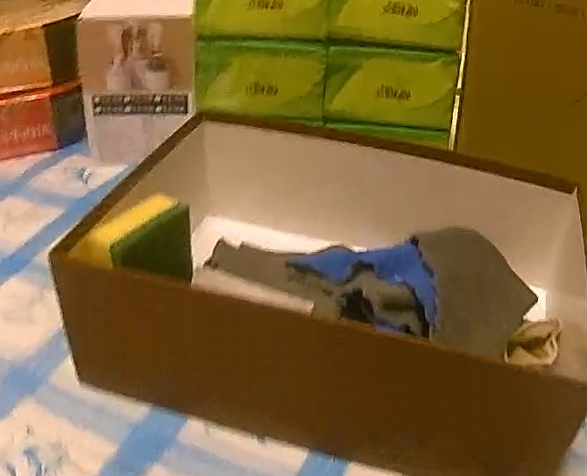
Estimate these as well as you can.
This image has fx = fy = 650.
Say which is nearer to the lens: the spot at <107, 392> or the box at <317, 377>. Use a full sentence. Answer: Of the box at <317, 377> and the spot at <107, 392>, the one nearer the lens is the box at <317, 377>.
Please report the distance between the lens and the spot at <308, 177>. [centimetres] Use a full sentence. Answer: From the lens, the spot at <308, 177> is about 58.8 cm away.
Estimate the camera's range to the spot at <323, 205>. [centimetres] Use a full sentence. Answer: As far as I can tell, the spot at <323, 205> is 60.0 cm from the camera.
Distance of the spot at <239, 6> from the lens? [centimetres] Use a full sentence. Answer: The z-distance from the camera to the spot at <239, 6> is 60.9 cm.
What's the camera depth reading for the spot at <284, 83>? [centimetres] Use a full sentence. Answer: The camera depth at the spot at <284, 83> is 64.4 cm.
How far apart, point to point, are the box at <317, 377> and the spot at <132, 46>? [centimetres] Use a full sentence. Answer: distance from the box at <317, 377> to the spot at <132, 46> is roughly 44.3 cm
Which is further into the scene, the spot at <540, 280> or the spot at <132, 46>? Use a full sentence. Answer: Ranking the spot at <540, 280> and the spot at <132, 46> by depth, the farther comes out as the spot at <132, 46>.
